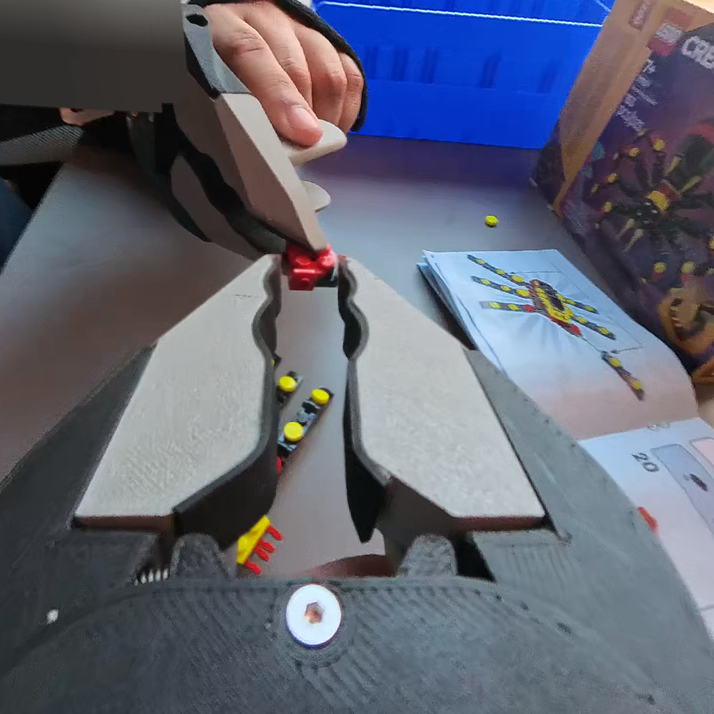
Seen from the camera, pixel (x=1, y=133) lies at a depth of 0.17 meters.
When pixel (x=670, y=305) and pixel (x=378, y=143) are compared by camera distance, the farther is pixel (x=378, y=143).
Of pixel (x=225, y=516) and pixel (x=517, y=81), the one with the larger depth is pixel (x=517, y=81).
